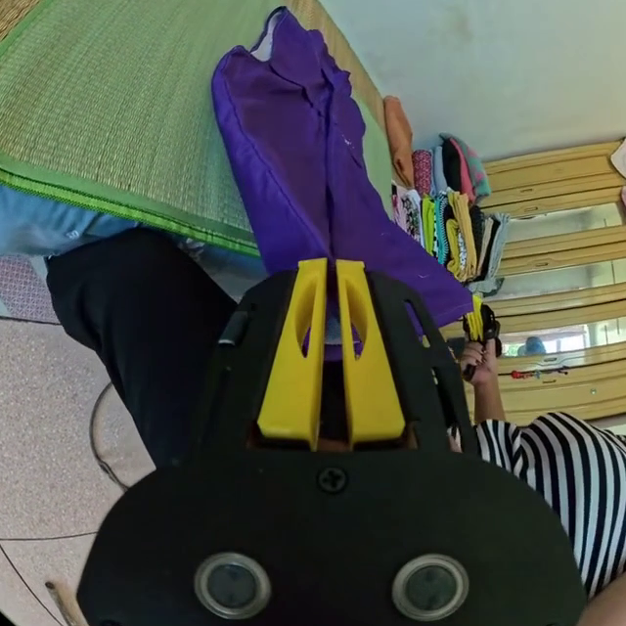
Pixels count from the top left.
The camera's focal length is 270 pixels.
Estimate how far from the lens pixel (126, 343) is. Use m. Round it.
It's 0.26 m away.
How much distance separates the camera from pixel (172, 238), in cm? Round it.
I'd say 34 cm.
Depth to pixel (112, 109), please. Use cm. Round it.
It's roughly 23 cm from the lens.
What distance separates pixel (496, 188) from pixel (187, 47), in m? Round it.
About 2.12 m apart.
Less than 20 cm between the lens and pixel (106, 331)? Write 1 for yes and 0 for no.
0
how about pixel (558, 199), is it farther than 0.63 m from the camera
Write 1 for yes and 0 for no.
1
